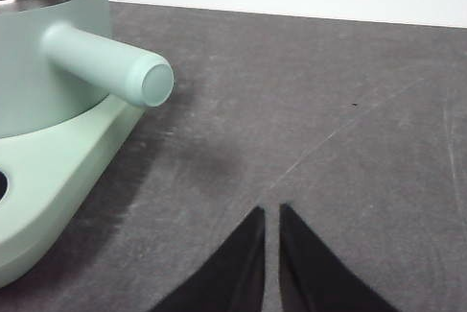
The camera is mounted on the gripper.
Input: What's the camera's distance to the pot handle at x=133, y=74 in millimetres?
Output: That's 231 millimetres.
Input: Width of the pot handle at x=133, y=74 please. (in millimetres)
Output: Probably around 27 millimetres.
